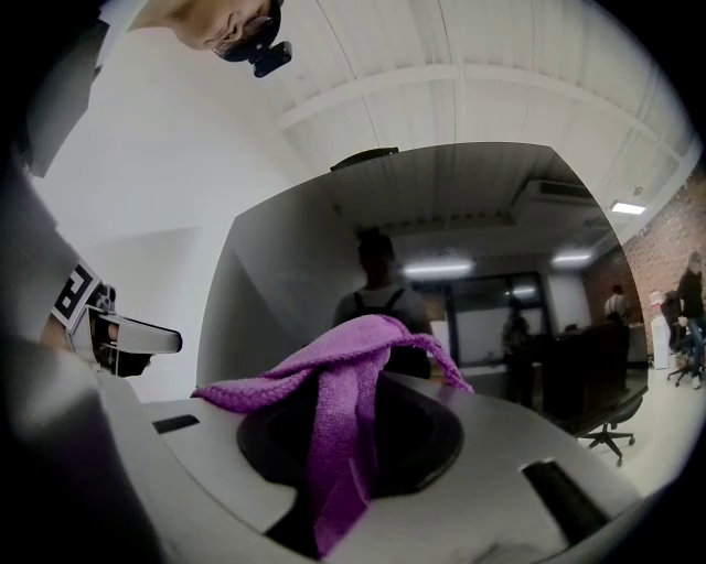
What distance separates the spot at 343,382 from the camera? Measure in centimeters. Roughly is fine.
The camera is 8 centimeters from the spot at 343,382.
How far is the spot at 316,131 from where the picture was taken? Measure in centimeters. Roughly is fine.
Somewhere near 123 centimeters.
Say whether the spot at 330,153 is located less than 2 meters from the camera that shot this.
Yes.
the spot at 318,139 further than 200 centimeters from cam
No.
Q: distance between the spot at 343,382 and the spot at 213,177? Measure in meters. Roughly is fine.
It comes to 1.06 meters.
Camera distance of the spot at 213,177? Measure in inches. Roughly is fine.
I'd estimate 24 inches.
